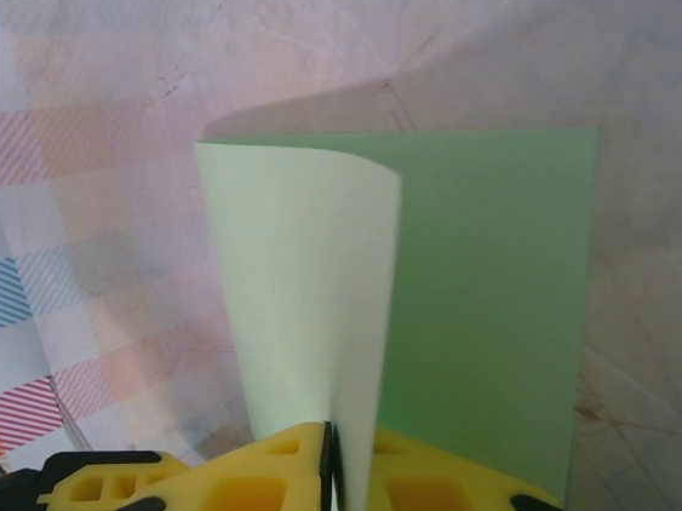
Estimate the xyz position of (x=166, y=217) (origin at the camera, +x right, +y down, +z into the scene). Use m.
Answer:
(-0.060, -0.013, 0.162)

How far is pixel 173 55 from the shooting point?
0.416 feet

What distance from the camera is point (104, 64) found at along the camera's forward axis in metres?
0.165

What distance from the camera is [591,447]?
0.226ft

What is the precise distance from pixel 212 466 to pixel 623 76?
7.4 cm

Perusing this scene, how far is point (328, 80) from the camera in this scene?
0.285 feet

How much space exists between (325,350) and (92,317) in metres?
0.257

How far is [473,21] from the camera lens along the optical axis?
64 millimetres

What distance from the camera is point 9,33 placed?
0.829ft

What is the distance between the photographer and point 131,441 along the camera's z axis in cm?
32.5

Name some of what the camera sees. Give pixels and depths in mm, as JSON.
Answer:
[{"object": "sheet", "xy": [497, 290], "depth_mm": 71}]

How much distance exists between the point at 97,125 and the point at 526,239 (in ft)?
0.594

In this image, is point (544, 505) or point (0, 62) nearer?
point (544, 505)

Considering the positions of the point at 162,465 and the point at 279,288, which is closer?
the point at 279,288

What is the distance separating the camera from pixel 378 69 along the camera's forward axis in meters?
0.078

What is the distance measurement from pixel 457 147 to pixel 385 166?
13 millimetres

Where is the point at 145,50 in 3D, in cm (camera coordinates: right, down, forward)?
(-5.7, -6.0, 13.8)

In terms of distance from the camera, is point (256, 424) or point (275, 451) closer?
point (275, 451)
